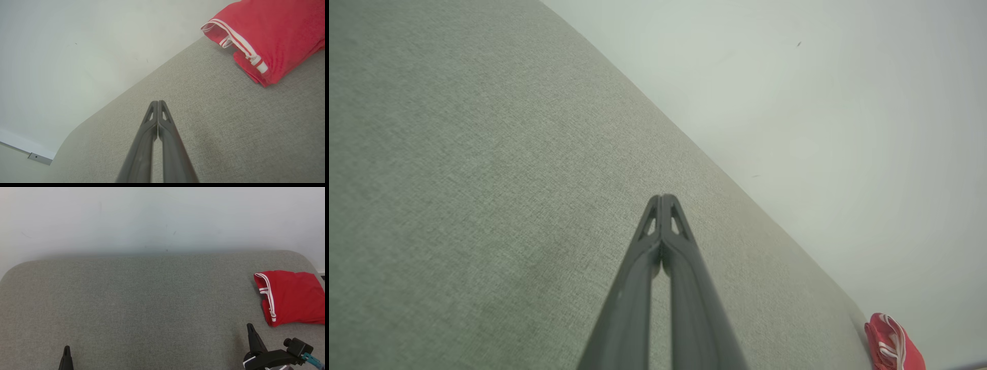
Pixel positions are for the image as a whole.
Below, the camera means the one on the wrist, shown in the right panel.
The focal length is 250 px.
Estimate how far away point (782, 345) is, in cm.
25.6
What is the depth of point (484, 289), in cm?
12.5
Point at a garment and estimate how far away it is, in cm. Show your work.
Position in the image: (894, 345)
Endpoints: (869, 348), (910, 339)
Span in pixels = √((910 - 869)² + (348 - 339)²) = 42 px
Physical span ≈ 6.6 cm
Distance from the camera = focal length × physical span / span in pixels = 250 × 6.6 / 42 = 39.3 cm
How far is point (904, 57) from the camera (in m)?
0.447
